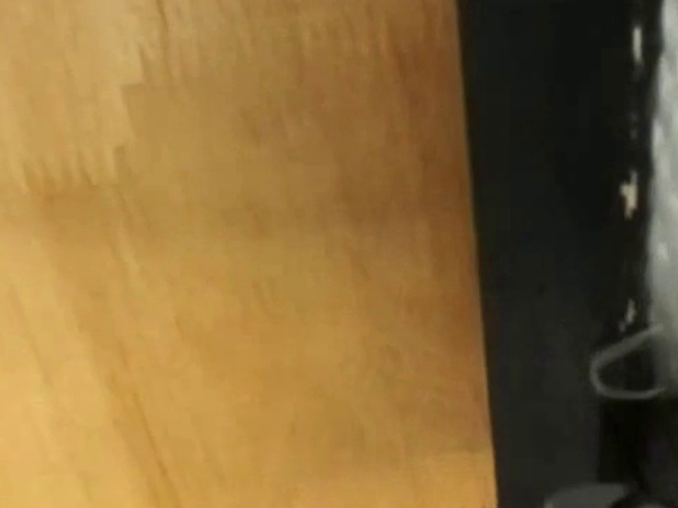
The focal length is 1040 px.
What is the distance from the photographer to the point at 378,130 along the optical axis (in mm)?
190

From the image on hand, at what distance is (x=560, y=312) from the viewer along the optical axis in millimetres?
158

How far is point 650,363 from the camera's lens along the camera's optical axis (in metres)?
0.162

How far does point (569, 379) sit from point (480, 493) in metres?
0.072

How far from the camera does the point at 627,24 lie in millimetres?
141

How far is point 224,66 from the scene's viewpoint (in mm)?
186

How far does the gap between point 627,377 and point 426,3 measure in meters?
0.071

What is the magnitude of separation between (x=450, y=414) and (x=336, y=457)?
27 millimetres

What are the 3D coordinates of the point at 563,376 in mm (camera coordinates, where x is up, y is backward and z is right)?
(-19, -163, 36)

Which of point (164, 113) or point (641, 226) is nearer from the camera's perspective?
point (641, 226)

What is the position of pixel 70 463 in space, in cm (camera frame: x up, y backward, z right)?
(-4.4, -22.5, -5.6)

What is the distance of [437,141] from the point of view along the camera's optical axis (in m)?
0.191

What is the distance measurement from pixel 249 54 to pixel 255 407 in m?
0.073

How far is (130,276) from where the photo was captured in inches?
8.08

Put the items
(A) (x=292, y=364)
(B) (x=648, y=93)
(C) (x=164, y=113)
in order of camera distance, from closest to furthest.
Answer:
(B) (x=648, y=93) → (C) (x=164, y=113) → (A) (x=292, y=364)

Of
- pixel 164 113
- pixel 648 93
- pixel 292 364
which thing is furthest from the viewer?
pixel 292 364

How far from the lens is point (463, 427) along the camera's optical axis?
219 mm

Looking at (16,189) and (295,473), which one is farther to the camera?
(295,473)

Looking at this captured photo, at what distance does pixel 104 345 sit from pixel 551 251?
0.098 metres

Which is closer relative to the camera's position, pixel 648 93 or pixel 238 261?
pixel 648 93

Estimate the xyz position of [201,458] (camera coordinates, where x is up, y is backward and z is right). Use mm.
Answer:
(-44, -224, -29)

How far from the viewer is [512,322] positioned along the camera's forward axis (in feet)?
0.522
